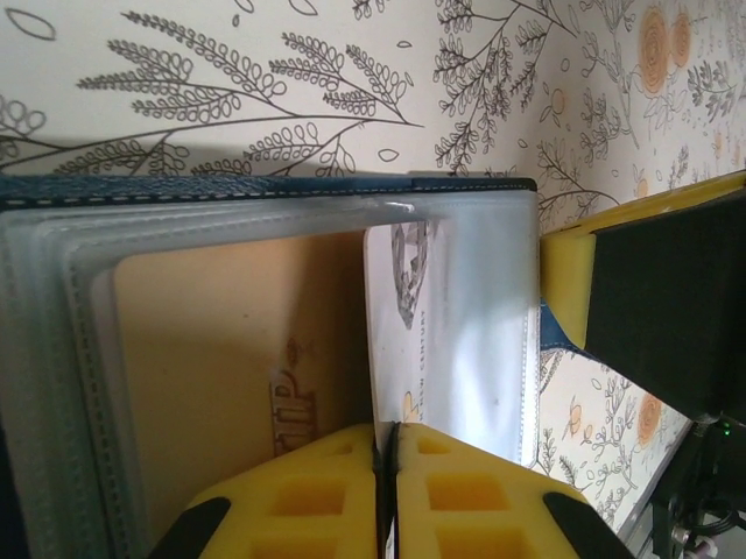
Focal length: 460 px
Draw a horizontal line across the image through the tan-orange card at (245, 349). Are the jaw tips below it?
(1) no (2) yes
(2) yes

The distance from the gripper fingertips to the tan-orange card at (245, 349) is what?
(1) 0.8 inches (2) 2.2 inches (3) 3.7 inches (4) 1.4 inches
(4) 1.4 inches

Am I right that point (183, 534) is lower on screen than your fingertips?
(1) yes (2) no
(1) yes

